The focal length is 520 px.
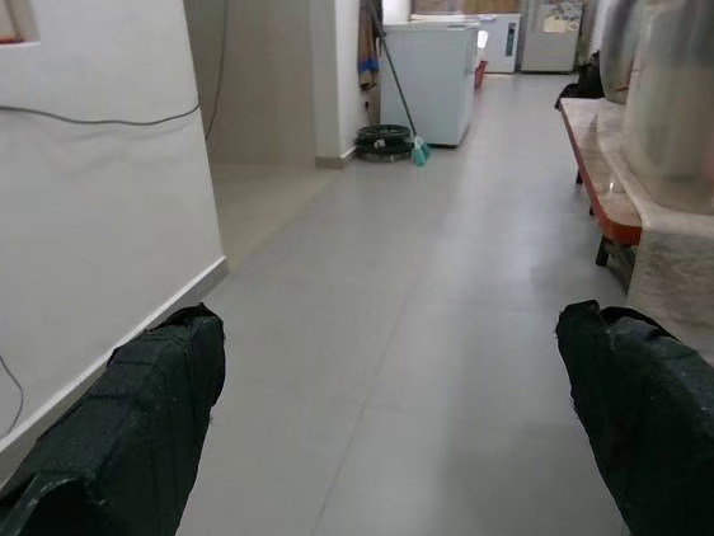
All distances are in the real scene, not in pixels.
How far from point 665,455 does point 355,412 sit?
115.1 centimetres

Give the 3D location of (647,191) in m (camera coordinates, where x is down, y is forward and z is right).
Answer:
(-0.075, 0.505, 0.282)

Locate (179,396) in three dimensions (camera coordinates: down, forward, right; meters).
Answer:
(0.020, 0.081, -0.028)

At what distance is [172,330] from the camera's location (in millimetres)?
90

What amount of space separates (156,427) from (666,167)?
0.558m

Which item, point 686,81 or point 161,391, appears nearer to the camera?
point 161,391

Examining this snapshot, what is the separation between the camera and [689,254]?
42.9 centimetres

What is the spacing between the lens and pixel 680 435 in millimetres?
68

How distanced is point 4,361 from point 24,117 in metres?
0.479

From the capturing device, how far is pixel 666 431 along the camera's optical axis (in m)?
0.071

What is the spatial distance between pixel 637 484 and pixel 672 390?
17mm

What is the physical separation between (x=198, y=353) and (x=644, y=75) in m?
0.663

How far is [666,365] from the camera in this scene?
7.5cm

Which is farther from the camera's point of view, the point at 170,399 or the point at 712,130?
the point at 712,130

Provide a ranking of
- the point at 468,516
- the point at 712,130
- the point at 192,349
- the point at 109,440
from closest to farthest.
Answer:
the point at 109,440 < the point at 192,349 < the point at 712,130 < the point at 468,516

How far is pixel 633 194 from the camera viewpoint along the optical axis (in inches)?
19.81

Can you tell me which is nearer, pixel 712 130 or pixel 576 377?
pixel 576 377

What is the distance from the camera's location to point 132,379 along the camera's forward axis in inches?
2.90

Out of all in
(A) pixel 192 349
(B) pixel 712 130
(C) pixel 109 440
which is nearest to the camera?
(C) pixel 109 440

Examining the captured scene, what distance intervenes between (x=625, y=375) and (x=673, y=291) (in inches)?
17.06

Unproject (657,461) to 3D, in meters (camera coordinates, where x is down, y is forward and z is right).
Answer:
(0.027, 0.073, 0.042)

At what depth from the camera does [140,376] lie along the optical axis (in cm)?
7.5

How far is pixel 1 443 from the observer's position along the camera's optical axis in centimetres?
102.6
